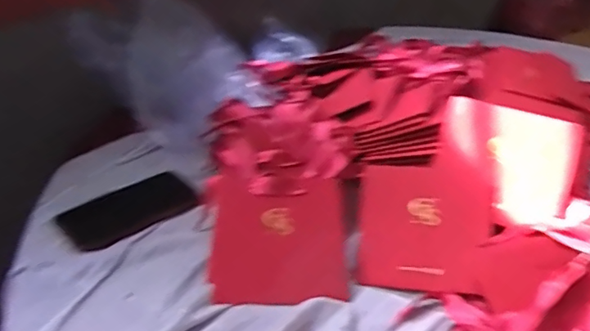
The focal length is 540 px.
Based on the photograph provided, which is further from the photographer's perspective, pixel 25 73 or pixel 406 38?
pixel 406 38

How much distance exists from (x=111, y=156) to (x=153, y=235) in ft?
0.609

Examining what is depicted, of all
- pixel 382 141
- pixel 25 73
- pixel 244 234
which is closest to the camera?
pixel 244 234

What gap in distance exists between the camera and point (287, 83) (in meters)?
0.926

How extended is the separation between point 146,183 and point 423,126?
361mm

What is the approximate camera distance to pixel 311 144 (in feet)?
2.220

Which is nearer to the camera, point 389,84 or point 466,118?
point 466,118

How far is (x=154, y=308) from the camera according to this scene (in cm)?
53.2

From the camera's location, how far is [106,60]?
2.762 ft

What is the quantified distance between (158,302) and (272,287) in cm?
11.6

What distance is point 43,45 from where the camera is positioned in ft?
2.669

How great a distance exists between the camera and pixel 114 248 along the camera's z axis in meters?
0.598

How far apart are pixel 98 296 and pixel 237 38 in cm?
92.7

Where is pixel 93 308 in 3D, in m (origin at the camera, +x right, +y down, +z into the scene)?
(-0.197, 0.140, 0.532)

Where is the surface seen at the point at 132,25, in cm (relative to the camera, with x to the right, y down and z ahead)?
(-24.6, -21.3, 82.4)

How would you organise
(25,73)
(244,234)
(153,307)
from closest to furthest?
(153,307) < (244,234) < (25,73)

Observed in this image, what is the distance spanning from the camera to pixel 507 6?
2226mm

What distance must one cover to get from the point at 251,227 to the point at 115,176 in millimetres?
232

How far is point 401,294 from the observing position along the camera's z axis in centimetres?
57.4

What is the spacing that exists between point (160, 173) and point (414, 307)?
0.370 meters

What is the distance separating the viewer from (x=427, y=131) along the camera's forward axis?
677 millimetres

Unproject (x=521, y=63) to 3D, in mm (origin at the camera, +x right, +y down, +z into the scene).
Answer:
(382, -173, 916)
